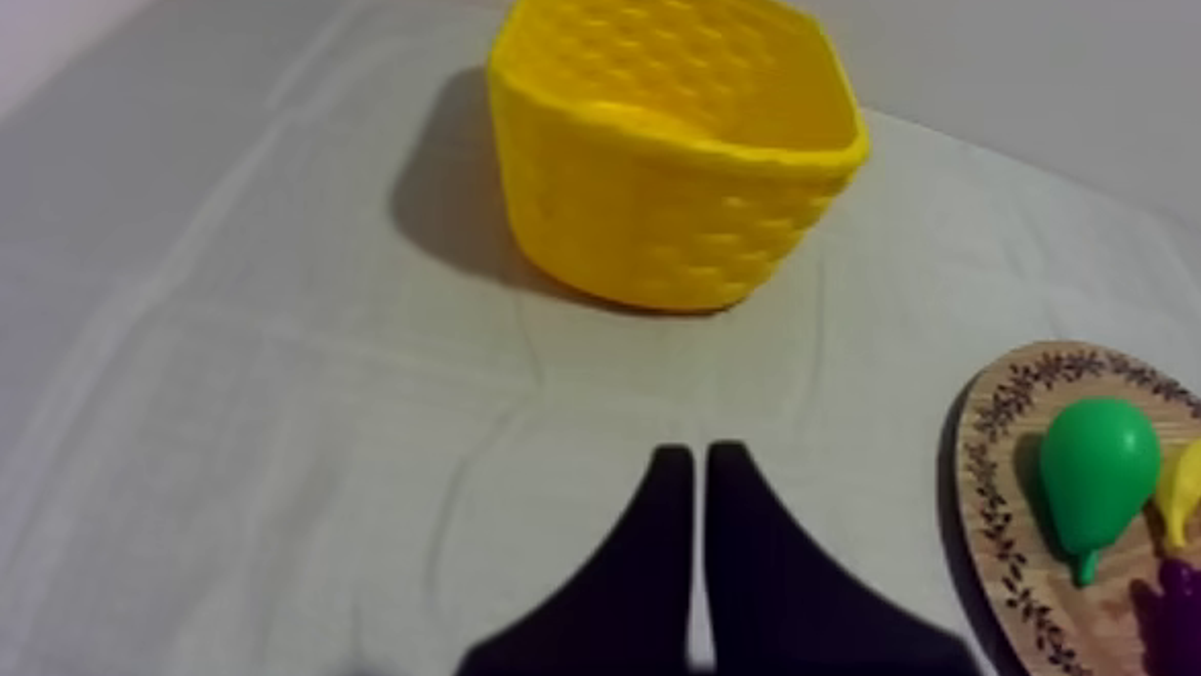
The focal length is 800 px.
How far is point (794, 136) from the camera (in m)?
0.472
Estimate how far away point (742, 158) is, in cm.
34.1
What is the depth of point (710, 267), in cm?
39.7
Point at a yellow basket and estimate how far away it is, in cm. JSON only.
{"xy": [691, 193], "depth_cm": 35.4}
